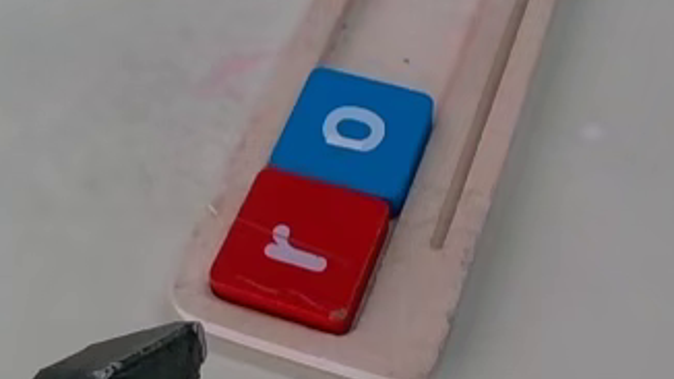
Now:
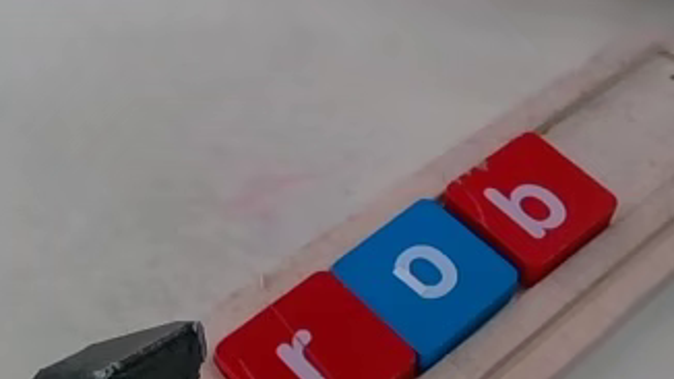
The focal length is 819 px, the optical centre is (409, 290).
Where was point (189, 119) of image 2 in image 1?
[156, 3]
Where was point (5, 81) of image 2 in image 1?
out of view
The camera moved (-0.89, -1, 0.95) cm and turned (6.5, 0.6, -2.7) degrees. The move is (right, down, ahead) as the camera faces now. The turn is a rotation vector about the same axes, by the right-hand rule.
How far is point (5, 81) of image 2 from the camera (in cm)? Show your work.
Match in image 1: out of view, so can't triangulate
Depth ~ 21.9 cm
